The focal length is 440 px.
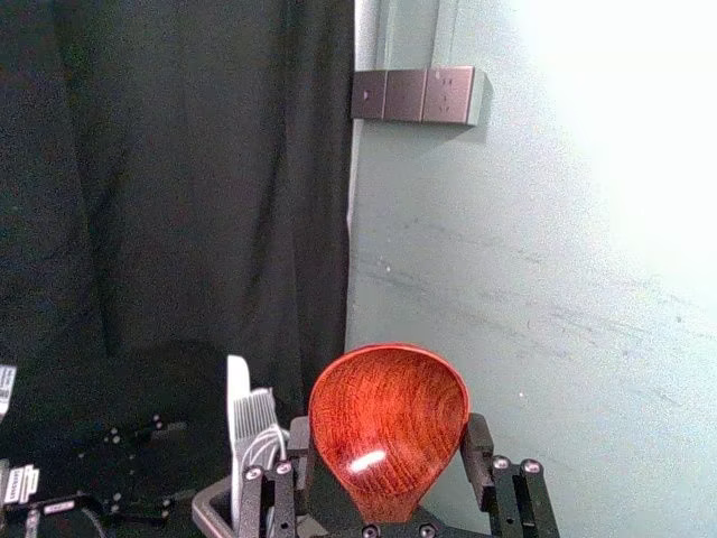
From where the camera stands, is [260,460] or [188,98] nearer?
[260,460]

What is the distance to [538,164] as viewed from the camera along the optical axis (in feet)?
2.223

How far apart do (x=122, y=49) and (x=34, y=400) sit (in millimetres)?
565

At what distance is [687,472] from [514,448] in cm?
25.3

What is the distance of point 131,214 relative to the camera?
766 millimetres

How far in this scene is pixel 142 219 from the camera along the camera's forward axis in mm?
779

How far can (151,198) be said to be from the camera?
0.776m

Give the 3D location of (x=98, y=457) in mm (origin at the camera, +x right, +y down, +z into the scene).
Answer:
(-246, 178, 415)

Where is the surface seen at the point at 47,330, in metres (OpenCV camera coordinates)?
(-0.517, 0.100, 0.729)

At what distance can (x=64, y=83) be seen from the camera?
0.639 meters

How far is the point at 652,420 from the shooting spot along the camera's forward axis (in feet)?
2.048

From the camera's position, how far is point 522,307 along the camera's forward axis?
2.399ft

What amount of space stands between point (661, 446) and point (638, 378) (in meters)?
0.100

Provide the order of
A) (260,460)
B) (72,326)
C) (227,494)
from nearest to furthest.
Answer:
(260,460) → (227,494) → (72,326)

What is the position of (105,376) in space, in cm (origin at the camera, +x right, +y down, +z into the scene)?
(-43.6, 18.4, 75.9)

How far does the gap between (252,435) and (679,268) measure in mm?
573

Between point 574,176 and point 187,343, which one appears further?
point 187,343

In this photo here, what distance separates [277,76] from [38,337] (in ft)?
2.011

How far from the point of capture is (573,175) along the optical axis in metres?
0.646

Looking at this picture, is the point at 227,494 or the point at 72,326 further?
the point at 72,326

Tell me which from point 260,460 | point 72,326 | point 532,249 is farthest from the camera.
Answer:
point 72,326

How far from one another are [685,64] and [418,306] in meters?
0.550

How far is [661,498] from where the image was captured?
2.077ft
